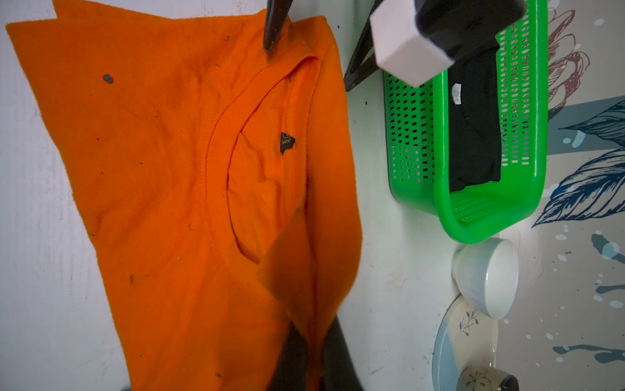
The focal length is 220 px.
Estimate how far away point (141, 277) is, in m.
0.161
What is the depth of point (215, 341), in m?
0.175
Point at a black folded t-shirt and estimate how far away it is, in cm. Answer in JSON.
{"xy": [473, 141], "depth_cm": 33.0}
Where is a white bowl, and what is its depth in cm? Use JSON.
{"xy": [487, 277], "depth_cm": 32.8}
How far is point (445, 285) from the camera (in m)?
0.384
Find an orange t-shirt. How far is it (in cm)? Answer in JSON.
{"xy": [162, 162], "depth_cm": 16.7}
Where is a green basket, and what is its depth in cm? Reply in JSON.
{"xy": [490, 220], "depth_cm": 27.0}
